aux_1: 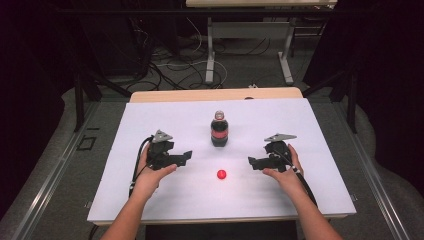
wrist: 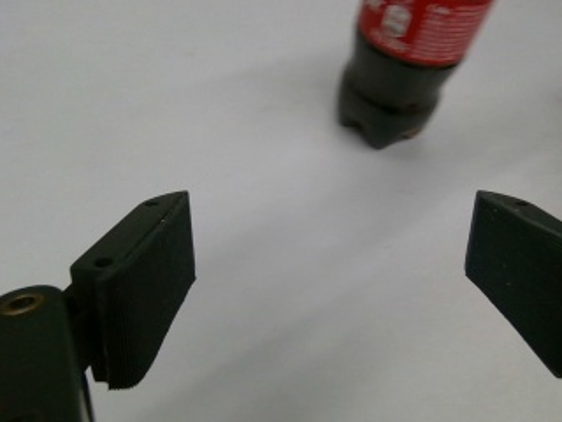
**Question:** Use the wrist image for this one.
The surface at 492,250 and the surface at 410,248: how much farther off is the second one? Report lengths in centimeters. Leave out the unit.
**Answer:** 10.7

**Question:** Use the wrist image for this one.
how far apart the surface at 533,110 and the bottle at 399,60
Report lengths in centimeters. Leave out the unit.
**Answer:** 15.0

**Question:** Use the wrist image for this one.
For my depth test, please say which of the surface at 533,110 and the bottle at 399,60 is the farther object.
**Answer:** surface at 533,110

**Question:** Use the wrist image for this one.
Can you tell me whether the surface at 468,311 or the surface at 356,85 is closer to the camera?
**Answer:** surface at 468,311

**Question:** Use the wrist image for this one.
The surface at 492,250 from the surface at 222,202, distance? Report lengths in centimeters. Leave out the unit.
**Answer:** 14.0

